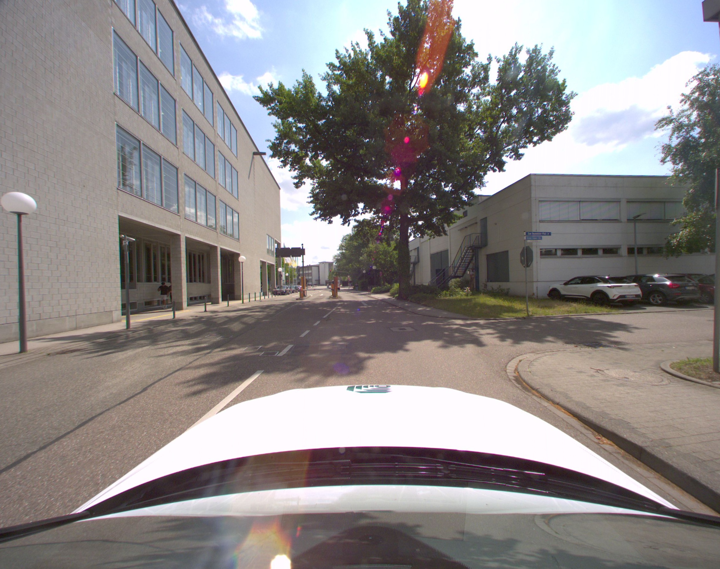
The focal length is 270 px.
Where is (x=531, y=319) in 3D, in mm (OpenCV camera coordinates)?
(6019, 1322, 9758)

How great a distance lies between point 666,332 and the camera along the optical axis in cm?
699

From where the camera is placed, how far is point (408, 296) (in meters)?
20.6

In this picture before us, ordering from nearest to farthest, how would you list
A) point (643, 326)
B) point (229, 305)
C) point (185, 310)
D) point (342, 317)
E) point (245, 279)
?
point (643, 326) < point (342, 317) < point (185, 310) < point (229, 305) < point (245, 279)

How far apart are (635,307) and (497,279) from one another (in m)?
9.41

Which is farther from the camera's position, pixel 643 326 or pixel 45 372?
pixel 643 326

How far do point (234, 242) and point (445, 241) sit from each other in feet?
73.3

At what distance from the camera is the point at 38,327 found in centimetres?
876

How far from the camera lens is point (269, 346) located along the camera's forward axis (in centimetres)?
649

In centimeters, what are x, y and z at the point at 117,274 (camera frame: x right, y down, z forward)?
(-1096, -38, 1194)

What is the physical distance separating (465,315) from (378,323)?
4.04 metres

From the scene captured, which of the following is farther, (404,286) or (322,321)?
(404,286)

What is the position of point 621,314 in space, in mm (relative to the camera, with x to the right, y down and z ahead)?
(9959, 1190, 10451)

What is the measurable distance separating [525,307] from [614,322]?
3657mm

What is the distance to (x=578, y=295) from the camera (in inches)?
555

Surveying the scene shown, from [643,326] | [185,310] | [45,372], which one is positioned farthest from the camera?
[185,310]

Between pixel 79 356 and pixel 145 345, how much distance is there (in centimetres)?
124

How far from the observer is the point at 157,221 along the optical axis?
48.4 feet

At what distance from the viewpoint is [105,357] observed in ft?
20.1

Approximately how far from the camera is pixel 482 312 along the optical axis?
11.6 metres

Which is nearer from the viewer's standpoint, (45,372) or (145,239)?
(45,372)

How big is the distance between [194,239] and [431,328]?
18.1m

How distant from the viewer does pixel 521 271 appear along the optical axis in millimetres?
18138
